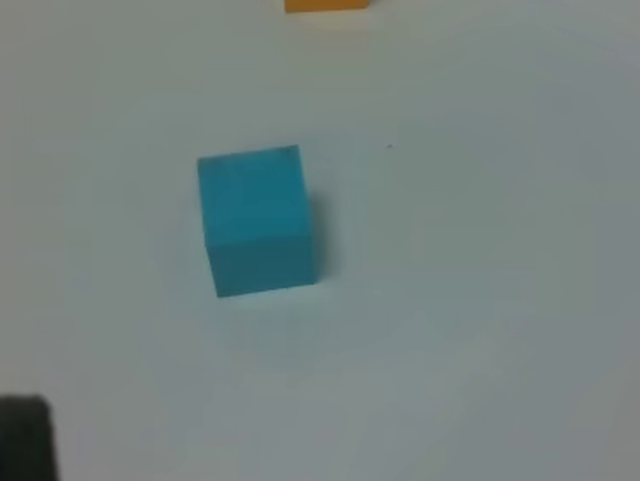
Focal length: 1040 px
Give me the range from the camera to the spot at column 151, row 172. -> Approx. 45.2 cm
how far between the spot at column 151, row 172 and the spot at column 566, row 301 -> Approx. 18.2 cm
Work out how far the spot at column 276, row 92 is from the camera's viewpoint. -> Approx. 47.5 cm
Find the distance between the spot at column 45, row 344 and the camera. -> Approx. 40.4 cm
